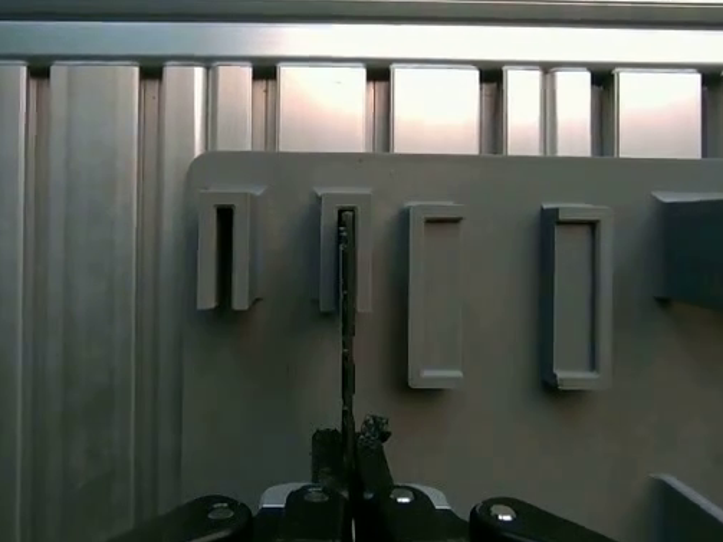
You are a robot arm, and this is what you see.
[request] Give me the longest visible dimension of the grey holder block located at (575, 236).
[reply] Around 5.8 centimetres, longest side.
